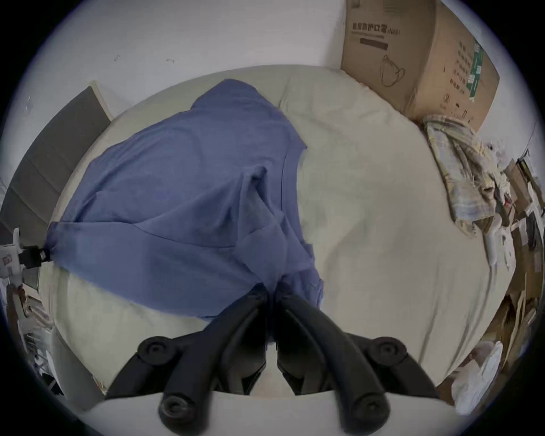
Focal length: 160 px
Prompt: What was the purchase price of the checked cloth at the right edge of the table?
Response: Cannot be determined from the photo.

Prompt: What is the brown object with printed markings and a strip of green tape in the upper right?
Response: It is a cardboard box.

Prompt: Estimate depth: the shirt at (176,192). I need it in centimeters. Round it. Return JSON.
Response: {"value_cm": 19}

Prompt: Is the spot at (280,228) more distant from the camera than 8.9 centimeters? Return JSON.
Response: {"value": true}

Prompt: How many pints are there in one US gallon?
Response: Eight pints.

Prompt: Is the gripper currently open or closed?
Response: The gripper is closed, with its fingertips brought together.

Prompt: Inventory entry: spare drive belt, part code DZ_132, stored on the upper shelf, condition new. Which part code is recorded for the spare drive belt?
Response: DZ_132

